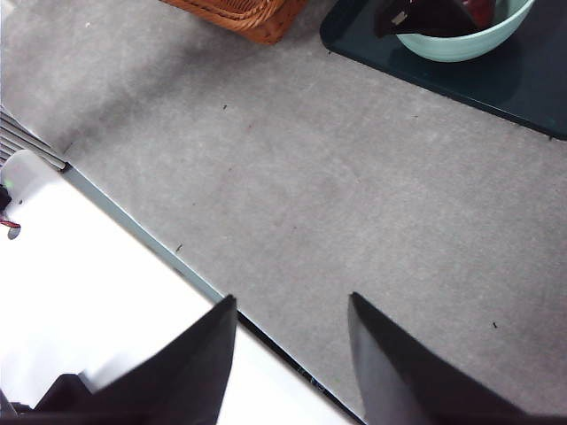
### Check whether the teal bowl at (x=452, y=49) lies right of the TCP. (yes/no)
yes

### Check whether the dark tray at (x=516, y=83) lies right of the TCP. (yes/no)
yes

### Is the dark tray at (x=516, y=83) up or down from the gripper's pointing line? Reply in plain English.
In the gripper's own frame, the vertical direction toward the dark tray at (x=516, y=83) is up.

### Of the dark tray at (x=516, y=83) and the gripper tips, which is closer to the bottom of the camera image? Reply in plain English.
The gripper tips are nearer the bottom of the camera image than the dark tray at (x=516, y=83).

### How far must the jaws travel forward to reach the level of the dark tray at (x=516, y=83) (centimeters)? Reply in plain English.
Projected onto the approach axis, the distance from the fingertips to the dark tray at (x=516, y=83) comes to 23.6 centimeters.

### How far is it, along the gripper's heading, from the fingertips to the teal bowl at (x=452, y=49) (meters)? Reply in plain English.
The forward offset of the teal bowl at (x=452, y=49) from the gripper's fingertips along the gripper's pointing direction is 0.226 meters.

